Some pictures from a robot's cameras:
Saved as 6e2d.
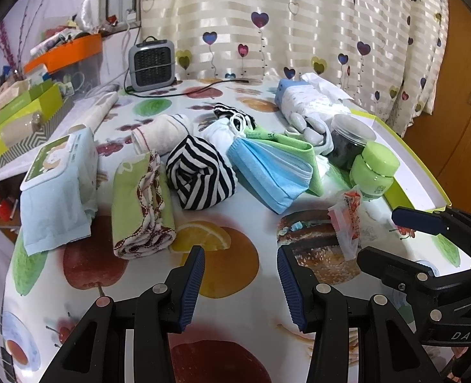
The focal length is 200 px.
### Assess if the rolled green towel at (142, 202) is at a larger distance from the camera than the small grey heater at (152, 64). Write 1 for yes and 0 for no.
0

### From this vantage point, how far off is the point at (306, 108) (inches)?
10.1 inches.

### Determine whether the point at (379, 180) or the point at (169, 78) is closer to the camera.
The point at (379, 180).

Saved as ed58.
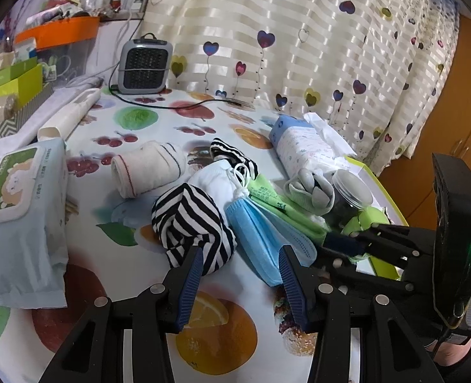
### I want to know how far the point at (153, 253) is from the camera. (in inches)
6.1 inches.

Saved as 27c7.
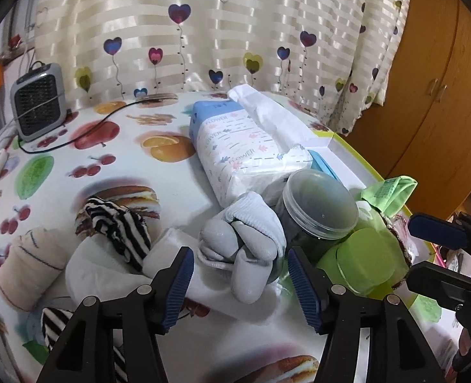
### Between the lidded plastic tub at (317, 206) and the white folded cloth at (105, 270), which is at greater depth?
The lidded plastic tub.

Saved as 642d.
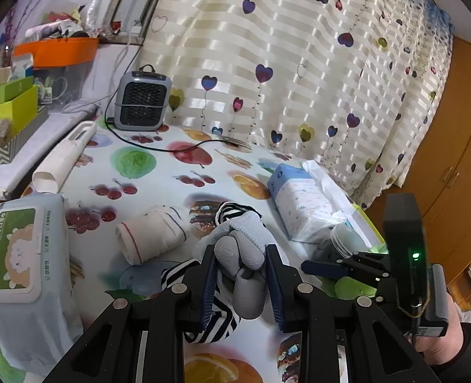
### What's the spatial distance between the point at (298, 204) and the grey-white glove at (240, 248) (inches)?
7.7 inches.

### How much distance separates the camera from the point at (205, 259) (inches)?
4.0 inches.

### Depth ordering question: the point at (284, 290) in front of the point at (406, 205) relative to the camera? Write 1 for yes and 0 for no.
1

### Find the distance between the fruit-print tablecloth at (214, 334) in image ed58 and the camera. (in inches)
4.8 inches.

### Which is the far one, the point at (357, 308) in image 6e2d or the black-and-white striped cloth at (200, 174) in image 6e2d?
The black-and-white striped cloth at (200, 174) in image 6e2d.

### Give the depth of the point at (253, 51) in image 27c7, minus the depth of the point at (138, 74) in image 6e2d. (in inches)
4.9 inches.

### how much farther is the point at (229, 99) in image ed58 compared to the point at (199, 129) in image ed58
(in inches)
7.2 inches.

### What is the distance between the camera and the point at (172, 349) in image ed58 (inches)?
4.1 inches.

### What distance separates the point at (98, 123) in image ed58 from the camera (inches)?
10.3 inches.

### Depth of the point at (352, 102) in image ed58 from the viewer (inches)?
27.7 inches.

